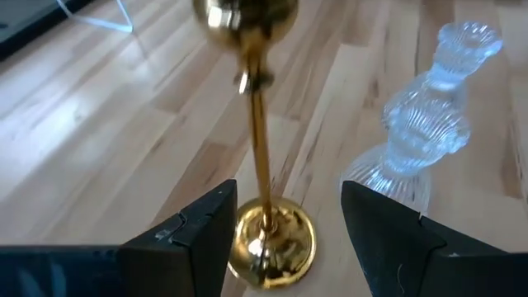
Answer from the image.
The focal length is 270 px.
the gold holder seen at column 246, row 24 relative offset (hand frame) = Left by 0.015m; up by 0.062m; back by 0.021m
